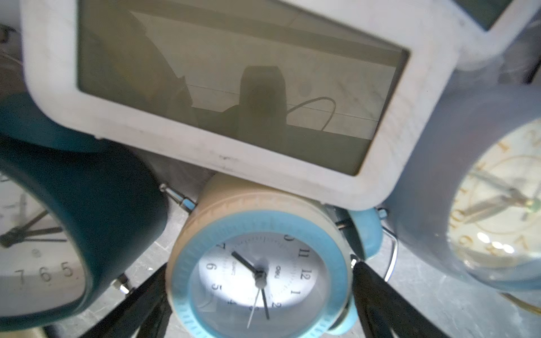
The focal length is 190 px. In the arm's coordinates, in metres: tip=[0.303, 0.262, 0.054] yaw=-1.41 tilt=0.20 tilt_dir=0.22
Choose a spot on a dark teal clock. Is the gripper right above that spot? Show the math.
Dark teal clock: at (88, 211)
Going straight down, the gripper lands at: (266, 273)
Gap right in the picture ~ -0.074 m
Gap up in the picture ~ 0.036 m
Picture right, in the arm's axes = (cos(yaw), sin(yaw)) = (cos(-1.41), sin(-1.41)) = (0.160, -0.987)
Picture up, in the arm's axes = (-sin(yaw), cos(yaw)) = (0.987, 0.160)
Move = gap right * picture right + gap up * picture up = -0.074 * (0.160, -0.987) + 0.036 * (0.987, 0.160) = (0.024, 0.079) m
Goal = tip + move = (0.303, 0.262) + (0.024, 0.079) = (0.327, 0.341) m
Length of the move = sqrt(0.024**2 + 0.079**2) = 0.083 m
Lined up (within 0.02 m)? 0.083 >= 0.02, so no
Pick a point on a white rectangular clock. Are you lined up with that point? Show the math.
White rectangular clock: at (234, 97)
Going straight down, the gripper lands at: (266, 273)
Gap right in the picture ~ -0.012 m
Gap up in the picture ~ 0.078 m
Picture right, in the arm's axes = (cos(yaw), sin(yaw)) = (cos(-1.41), sin(-1.41)) = (0.160, -0.987)
Picture up, in the arm's axes = (-sin(yaw), cos(yaw)) = (0.987, 0.160)
Move = gap right * picture right + gap up * picture up = -0.012 * (0.160, -0.987) + 0.078 * (0.987, 0.160) = (0.075, 0.024) m
Goal = tip + move = (0.303, 0.262) + (0.075, 0.024) = (0.378, 0.286) m
Length of the move = sqrt(0.075**2 + 0.024**2) = 0.079 m
Lined up (within 0.02 m)? 0.079 >= 0.02, so no
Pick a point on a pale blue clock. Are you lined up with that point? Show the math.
Pale blue clock: at (482, 204)
Going straight down, the gripper lands at: (266, 273)
Gap right in the picture ~ 0.092 m
Gap up in the picture ~ 0.038 m
Picture right, in the arm's axes = (cos(yaw), sin(yaw)) = (cos(-1.41), sin(-1.41)) = (0.160, -0.987)
Picture up, in the arm's axes = (-sin(yaw), cos(yaw)) = (0.987, 0.160)
Move = gap right * picture right + gap up * picture up = 0.092 * (0.160, -0.987) + 0.038 * (0.987, 0.160) = (0.052, -0.085) m
Goal = tip + move = (0.303, 0.262) + (0.052, -0.085) = (0.355, 0.177) m
Length of the move = sqrt(0.052**2 + (-0.085)**2) = 0.100 m
Lined up (within 0.02 m)? 0.100 >= 0.02, so no
